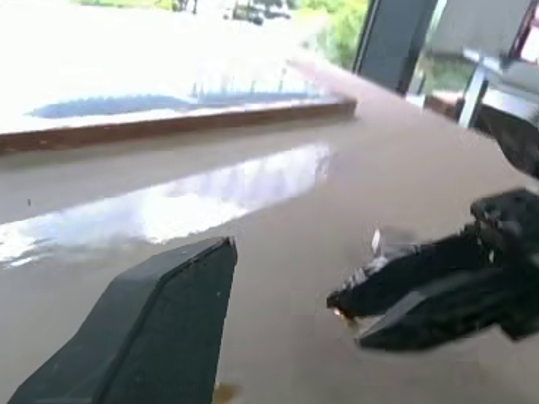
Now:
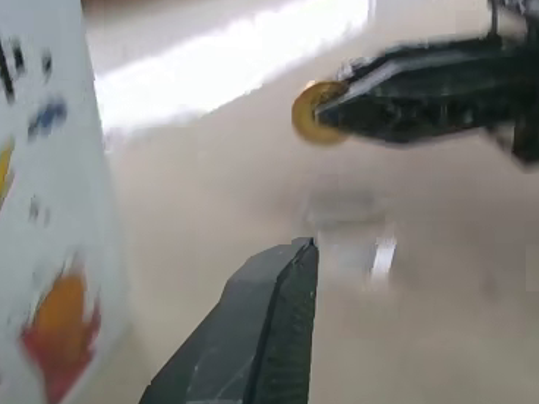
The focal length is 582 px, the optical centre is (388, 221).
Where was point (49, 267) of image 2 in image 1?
out of view
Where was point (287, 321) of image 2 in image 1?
on the gripper
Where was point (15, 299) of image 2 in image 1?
out of view
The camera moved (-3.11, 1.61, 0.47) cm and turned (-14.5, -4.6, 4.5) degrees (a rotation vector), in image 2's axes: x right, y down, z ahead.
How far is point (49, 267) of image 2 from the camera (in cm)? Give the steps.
In image 1: out of view, so can't triangulate
Estimated depth ≈ 12.7 cm
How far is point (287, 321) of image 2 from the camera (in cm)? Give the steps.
In image 1: it moves with the camera, so can't triangulate
Estimated depth ≈ 7.6 cm
